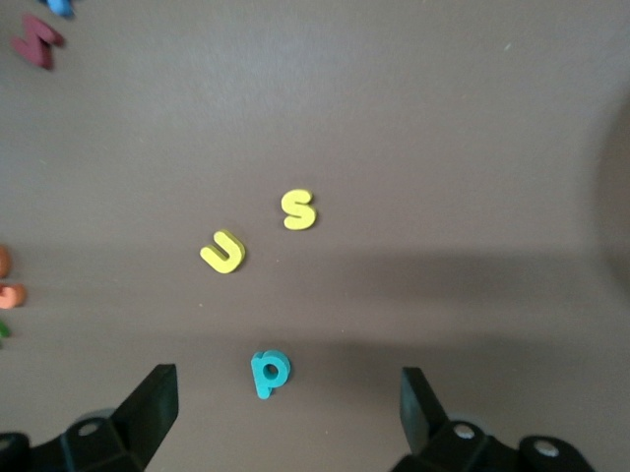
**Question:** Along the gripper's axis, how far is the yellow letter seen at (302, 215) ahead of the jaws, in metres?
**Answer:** 0.081 m.

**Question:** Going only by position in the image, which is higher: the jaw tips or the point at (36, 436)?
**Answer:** The jaw tips.

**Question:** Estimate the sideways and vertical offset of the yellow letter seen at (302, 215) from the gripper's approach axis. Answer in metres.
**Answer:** Right: 0.002 m / up: 0.064 m.

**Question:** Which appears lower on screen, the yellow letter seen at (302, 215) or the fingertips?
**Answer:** The fingertips.

